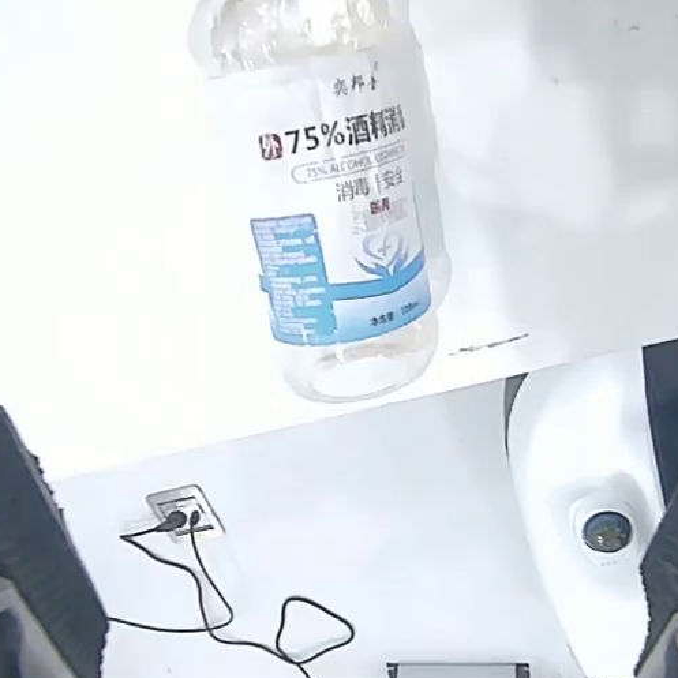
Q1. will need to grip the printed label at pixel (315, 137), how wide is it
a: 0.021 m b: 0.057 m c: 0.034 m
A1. b: 0.057 m

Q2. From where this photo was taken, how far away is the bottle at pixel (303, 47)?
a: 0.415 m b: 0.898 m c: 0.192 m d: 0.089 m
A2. c: 0.192 m

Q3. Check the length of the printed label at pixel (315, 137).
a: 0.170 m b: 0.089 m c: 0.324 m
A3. b: 0.089 m

